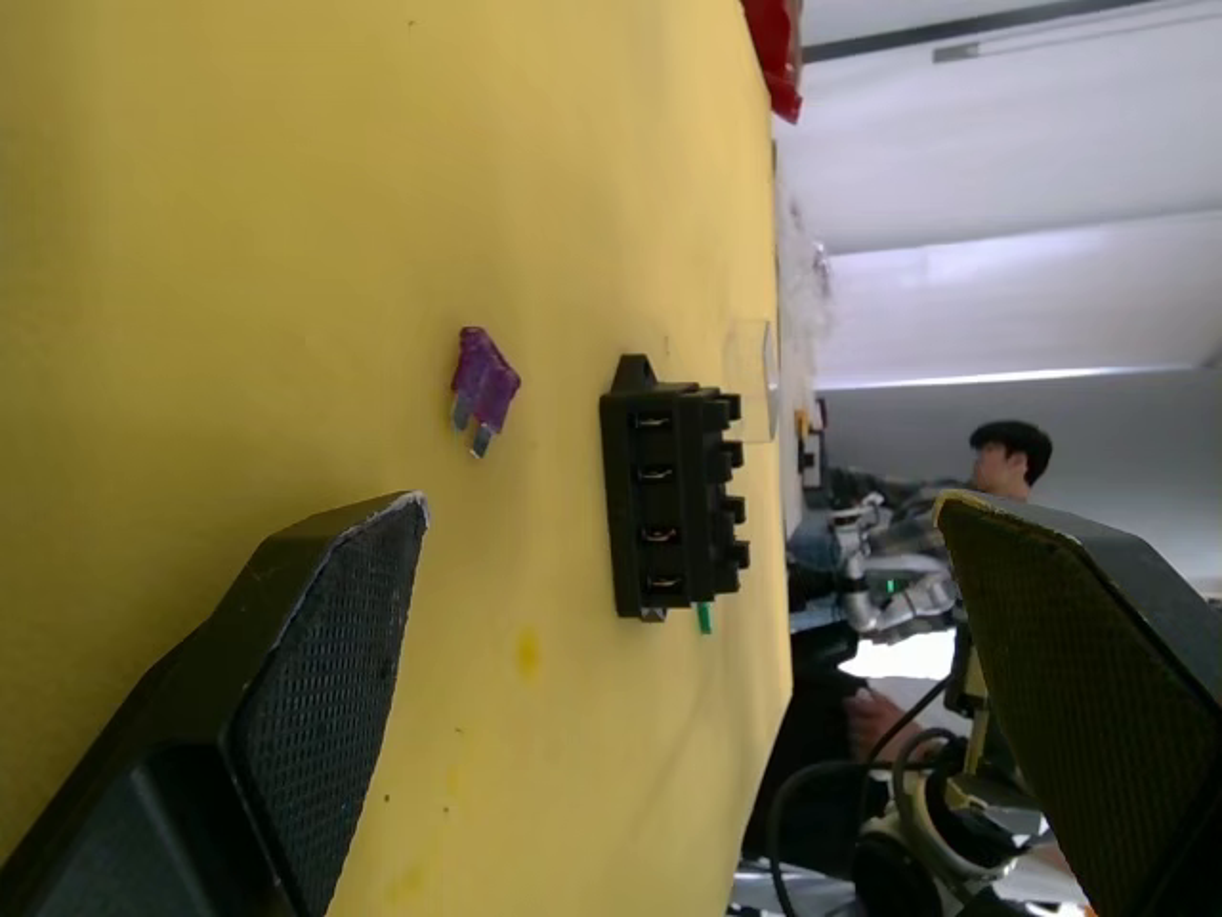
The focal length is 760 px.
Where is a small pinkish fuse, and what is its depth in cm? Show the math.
Location: (485, 383)
Edges: (472, 454), (493, 343)
Size in the image = sqrt((493 - 472)^2 + (454 - 343)^2) = 113 px
Actual size: about 2.1 cm
Depth = focal length * actual size / size in the image = 760 * 2.1 / 113 = 14.1 cm
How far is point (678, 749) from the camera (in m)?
0.275
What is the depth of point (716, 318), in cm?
38.9
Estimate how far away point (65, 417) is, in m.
0.069
